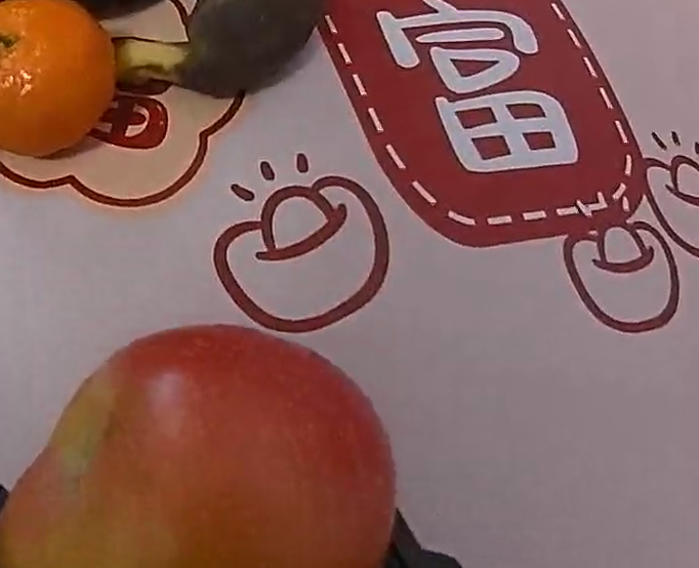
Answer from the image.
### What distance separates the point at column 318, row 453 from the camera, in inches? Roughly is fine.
It's about 3 in away.

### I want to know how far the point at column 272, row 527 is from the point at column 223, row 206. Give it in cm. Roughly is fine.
approx 10 cm

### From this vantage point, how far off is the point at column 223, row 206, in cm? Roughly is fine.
Depth: 16 cm.

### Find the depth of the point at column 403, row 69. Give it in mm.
Depth: 184 mm.

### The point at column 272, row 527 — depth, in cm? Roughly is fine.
It's about 8 cm away.

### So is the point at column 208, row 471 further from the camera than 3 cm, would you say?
Yep.

